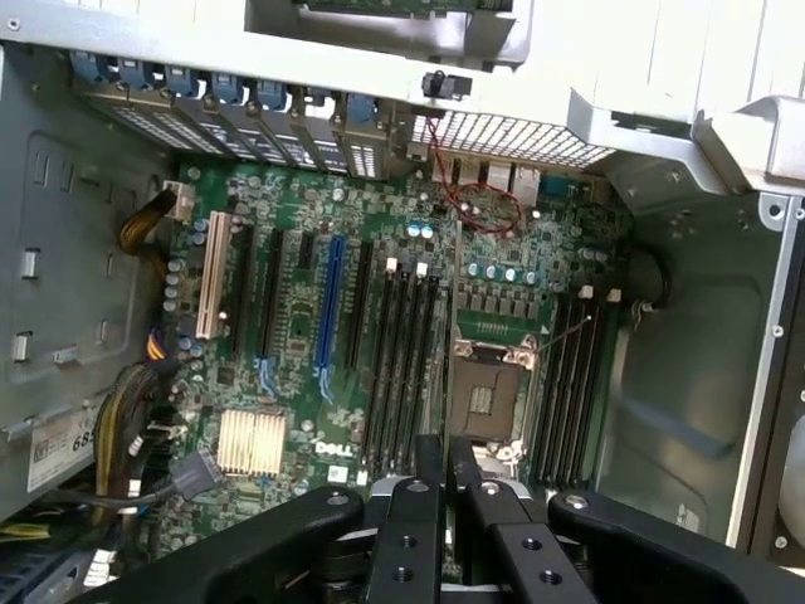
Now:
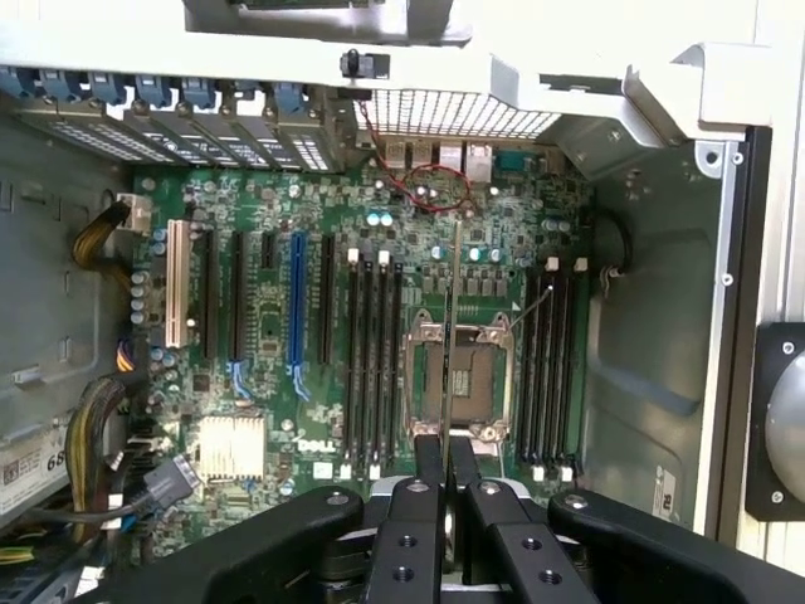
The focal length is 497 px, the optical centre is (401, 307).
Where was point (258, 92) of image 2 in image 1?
[328, 99]
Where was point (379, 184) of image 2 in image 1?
[423, 196]
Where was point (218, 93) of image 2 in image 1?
[289, 96]
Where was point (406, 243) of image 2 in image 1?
[444, 257]
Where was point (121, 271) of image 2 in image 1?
[158, 257]
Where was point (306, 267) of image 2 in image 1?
[342, 271]
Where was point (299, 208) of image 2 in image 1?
[341, 212]
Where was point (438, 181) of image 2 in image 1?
[481, 199]
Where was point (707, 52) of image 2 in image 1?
[781, 107]
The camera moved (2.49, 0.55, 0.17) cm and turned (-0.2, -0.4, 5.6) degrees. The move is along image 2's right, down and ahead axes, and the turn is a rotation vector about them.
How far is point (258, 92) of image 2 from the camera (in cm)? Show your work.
Same point in image 1: (328, 99)
Lens distortion: small
Corrected for the turn = (328, 99) rotated by (0.2, 0.4, -5.6) degrees = (311, 105)
Disparity in x = 311 − 258 = 53 px
Pixels from centre = 311 − 401 = -90 px
Depth = (focal length × move right − pixels from centre × move ahead) ÷ disparity = (497 × 2.49 − (-90) × 0.17) ÷ 53 = (1237.53 − (-15.3)) ÷ 53 = 1252.83 ÷ 53 = 23.6 cm
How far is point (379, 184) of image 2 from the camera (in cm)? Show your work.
Same point in image 1: (423, 196)
Lens distortion: small
Corrected for the turn = (423, 196) rotated by (0.2, 0.4, -5.6) degrees = (415, 192)
Disparity in x = 415 − 379 = 36 px
Pixels from centre = 415 − 401 = 14 px
Depth = (focal length × move right − pixels from centre × move ahead) ÷ disparity = (497 × 2.49 − 14 × 0.17) ÷ 36 = (1237.53 − 2.38) ÷ 36 = 1235.15 ÷ 36 = 34.3 cm
